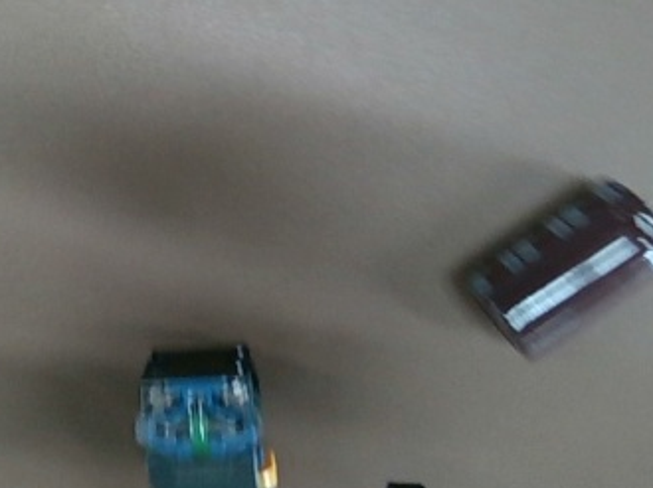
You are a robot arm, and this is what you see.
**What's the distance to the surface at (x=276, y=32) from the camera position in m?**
0.226

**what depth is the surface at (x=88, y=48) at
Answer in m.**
0.221

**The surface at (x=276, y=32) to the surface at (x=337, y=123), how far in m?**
0.033

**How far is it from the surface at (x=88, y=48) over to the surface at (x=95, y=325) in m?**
0.088

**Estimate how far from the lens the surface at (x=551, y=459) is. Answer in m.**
0.266

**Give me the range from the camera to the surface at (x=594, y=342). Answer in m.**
0.258

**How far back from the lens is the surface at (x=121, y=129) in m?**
0.228

